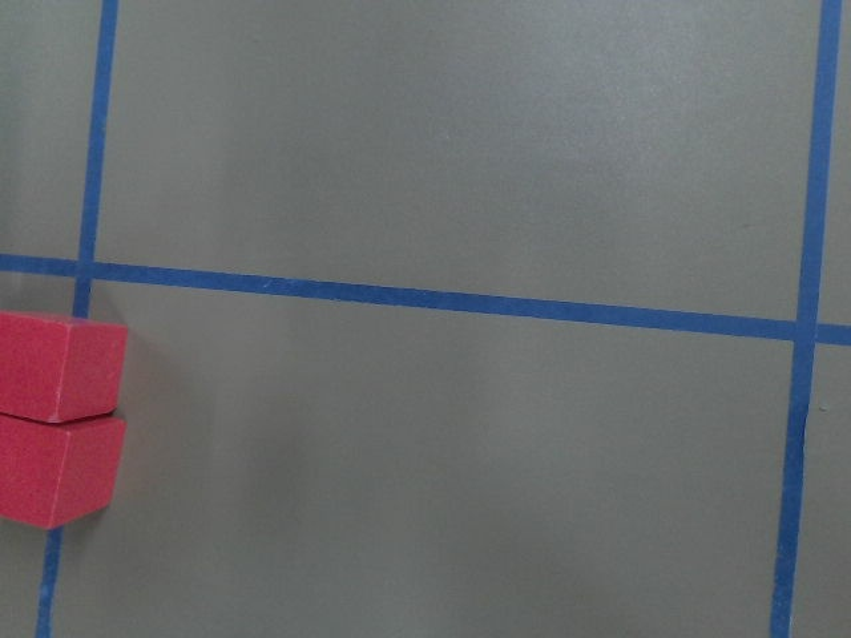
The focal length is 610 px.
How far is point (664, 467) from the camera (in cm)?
31.9
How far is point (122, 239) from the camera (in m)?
0.354
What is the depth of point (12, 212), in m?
0.362
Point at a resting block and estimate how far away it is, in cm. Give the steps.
Location: (60, 362)
Opposite edges: (51, 421), (64, 317)
Apparent size = sqrt((64 - 51)^2 + (421 - 317)^2) = 105 px
Real size: about 5.2 cm
Depth = focal length * real size / apparent size = 610 * 5.2 / 105 = 30.2 cm
